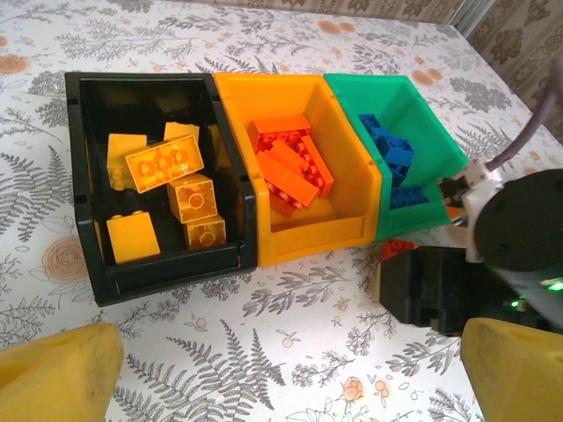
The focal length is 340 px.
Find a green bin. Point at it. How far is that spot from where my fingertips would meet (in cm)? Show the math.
Where the fingertips would meet: at (291, 336), depth: about 9.4 cm
Green bin: at (422, 132), depth: about 39.6 cm
Forward = object depth - fingertip depth = 39.6 - 9.4 = 30.2 cm
Right of the fingertips: about 15.9 cm
Down from the fingertips: about -12.6 cm
Total distance = sqrt(forward^2 + right^2 + down^2) = sqrt(30.2^2 + 15.9^2 + (-12.6)^2) = 36.4 cm
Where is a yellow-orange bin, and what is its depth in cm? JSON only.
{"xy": [361, 215], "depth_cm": 32.7}
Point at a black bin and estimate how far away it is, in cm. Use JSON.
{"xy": [88, 229], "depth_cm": 21.6}
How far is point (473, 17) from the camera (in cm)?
75.1
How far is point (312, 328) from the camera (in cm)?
29.9
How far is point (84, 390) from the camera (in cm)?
7.8
